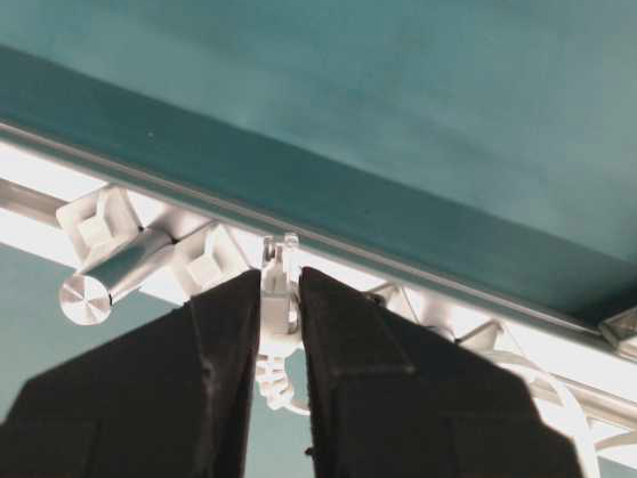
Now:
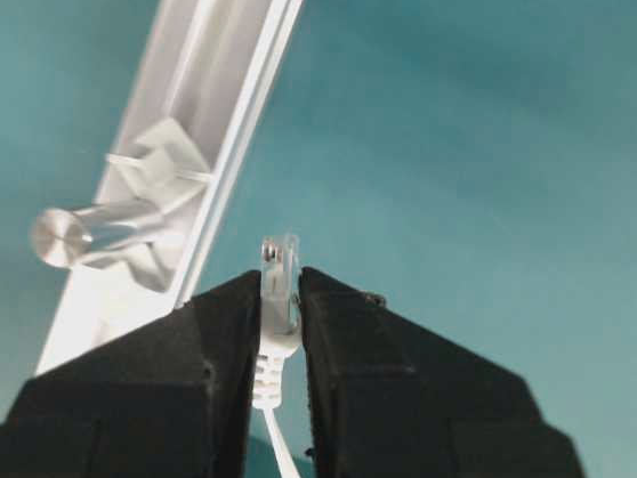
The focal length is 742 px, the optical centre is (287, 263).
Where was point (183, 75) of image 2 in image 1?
out of view
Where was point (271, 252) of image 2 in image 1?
moved
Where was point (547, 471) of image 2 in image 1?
on the gripper
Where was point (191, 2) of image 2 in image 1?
out of view
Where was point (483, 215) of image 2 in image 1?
out of view
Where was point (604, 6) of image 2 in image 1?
out of view
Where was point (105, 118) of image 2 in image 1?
out of view
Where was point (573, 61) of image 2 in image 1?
out of view
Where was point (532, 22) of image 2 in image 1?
out of view
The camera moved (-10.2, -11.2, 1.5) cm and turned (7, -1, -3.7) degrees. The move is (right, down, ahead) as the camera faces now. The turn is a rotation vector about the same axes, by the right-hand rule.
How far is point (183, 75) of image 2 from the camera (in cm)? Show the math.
Same point in image 1: out of view, so can't triangulate
Depth by eye: about 19.4 cm
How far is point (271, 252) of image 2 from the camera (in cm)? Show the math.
Same point in image 1: it moved, so can't triangulate
Depth by eye: about 16.0 cm
